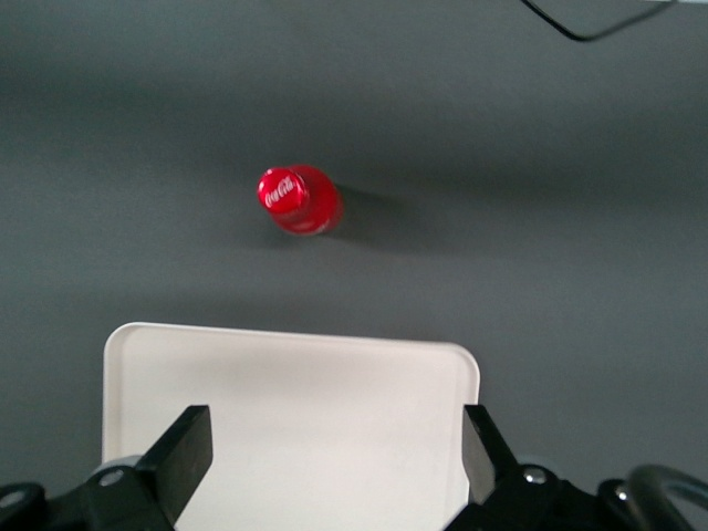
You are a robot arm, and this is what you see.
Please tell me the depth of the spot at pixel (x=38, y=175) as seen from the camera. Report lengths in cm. 42.5 cm.
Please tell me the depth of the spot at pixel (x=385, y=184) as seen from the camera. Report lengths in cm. 42.4 cm.
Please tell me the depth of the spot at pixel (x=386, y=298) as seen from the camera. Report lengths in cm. 43.2 cm.
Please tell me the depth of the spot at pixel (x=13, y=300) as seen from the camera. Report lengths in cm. 43.4 cm.
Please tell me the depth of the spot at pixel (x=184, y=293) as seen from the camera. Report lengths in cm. 43.3 cm.
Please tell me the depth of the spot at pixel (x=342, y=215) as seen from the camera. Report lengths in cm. 42.6 cm.
